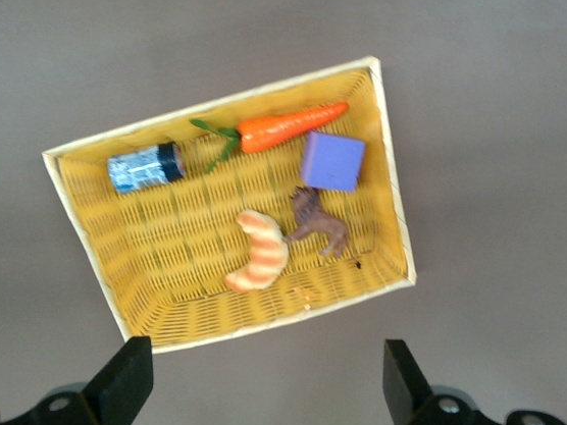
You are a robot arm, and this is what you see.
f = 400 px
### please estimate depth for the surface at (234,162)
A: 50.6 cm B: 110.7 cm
A

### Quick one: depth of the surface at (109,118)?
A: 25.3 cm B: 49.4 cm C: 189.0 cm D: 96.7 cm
B

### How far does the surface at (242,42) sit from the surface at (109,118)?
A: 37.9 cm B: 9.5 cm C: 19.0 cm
C

